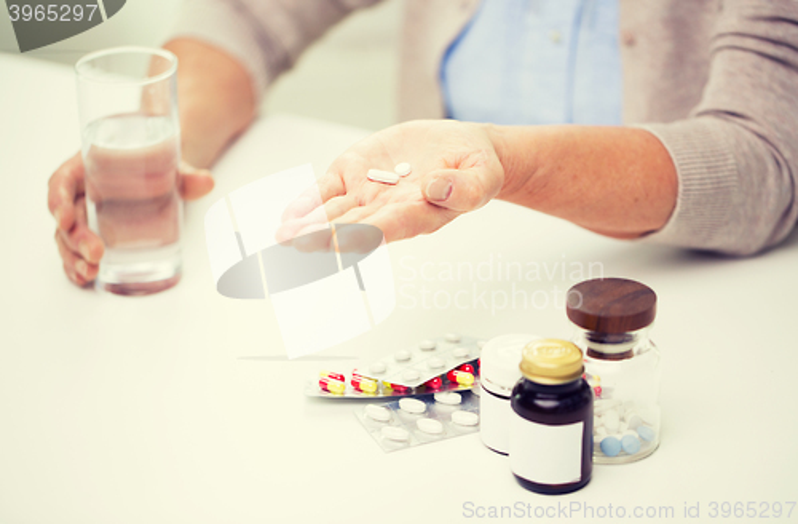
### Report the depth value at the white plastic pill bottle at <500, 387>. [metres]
0.609 metres

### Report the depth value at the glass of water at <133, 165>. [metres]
0.769 metres

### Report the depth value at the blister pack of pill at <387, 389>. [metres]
0.678 metres

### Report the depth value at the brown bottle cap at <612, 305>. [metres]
0.607 metres

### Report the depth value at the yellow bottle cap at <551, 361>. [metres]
0.572 metres

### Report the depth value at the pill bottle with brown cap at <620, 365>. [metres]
0.620 metres

